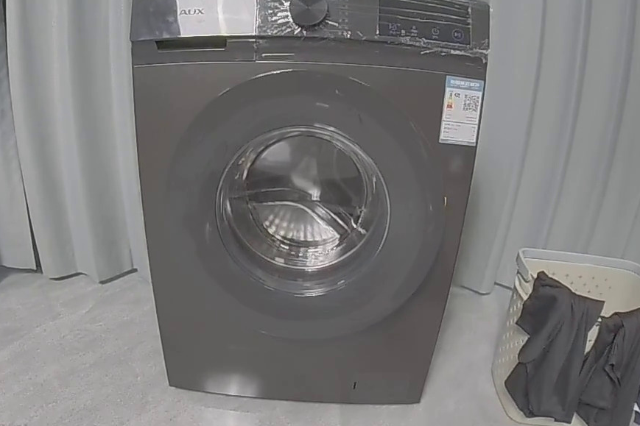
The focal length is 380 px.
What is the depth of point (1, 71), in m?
1.03
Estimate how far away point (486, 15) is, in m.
0.51
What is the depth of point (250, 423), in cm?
78.7
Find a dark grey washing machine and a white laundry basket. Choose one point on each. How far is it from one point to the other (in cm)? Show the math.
Dark grey washing machine: at (305, 123), depth ≈ 59.8 cm
White laundry basket: at (624, 284), depth ≈ 79.0 cm
Gap across the image ≈ 88.7 cm
Depth gap = 79.0 - 59.8 = 19.2 cm
Total distance = sqrt(gap across the image^2 + depth gap^2) = sqrt(88.7^2 + 19.2^2) = 90.8 cm
